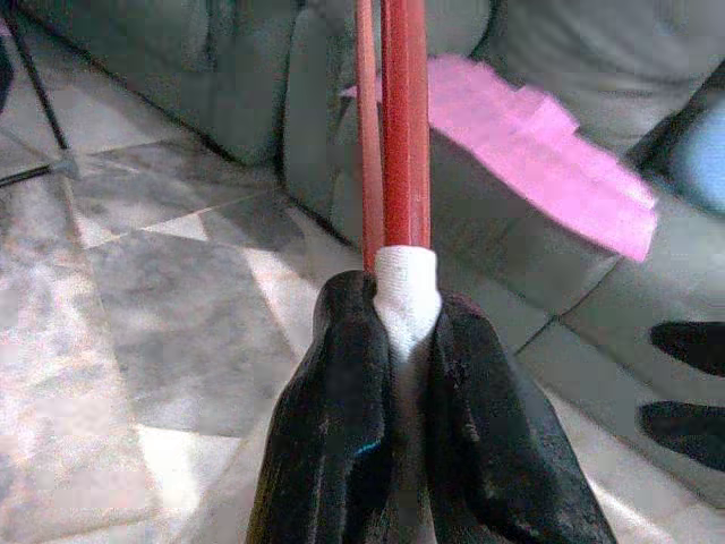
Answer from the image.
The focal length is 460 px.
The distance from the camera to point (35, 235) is 91.2 centimeters.
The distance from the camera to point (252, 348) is 88.8 centimeters.
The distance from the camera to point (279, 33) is 93.4 centimeters.
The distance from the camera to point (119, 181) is 107.7 centimeters.
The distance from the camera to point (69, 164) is 104.6 centimeters.
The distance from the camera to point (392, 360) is 7.4 centimeters.
